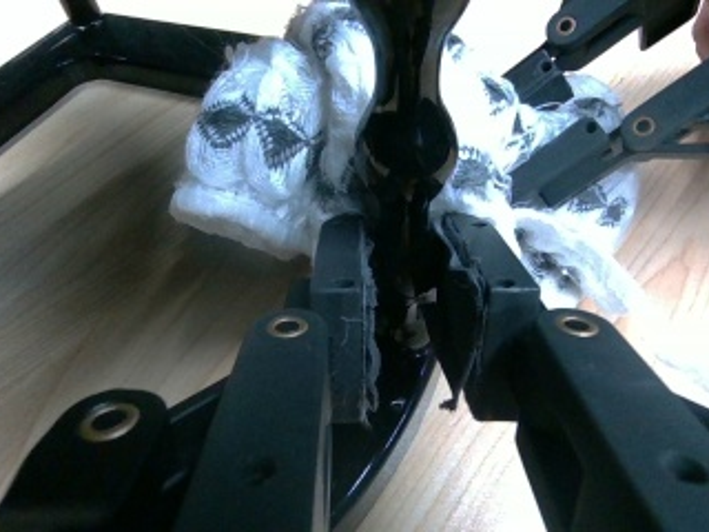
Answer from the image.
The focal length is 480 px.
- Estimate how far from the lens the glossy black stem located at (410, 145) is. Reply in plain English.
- The distance between the lens and the glossy black stem located at (410, 145) is 8.2 centimeters.
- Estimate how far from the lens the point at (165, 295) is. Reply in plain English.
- The distance between the lens and the point at (165, 295) is 15.9 centimeters.
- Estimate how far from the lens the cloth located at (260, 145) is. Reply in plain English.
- The distance between the lens and the cloth located at (260, 145) is 10.7 centimeters.
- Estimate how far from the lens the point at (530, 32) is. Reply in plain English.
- The distance between the lens and the point at (530, 32) is 22.9 centimeters.
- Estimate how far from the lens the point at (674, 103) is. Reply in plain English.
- The distance between the lens and the point at (674, 103) is 11.4 centimeters.
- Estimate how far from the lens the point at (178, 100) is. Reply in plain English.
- The distance between the lens and the point at (178, 100) is 22.1 centimeters.
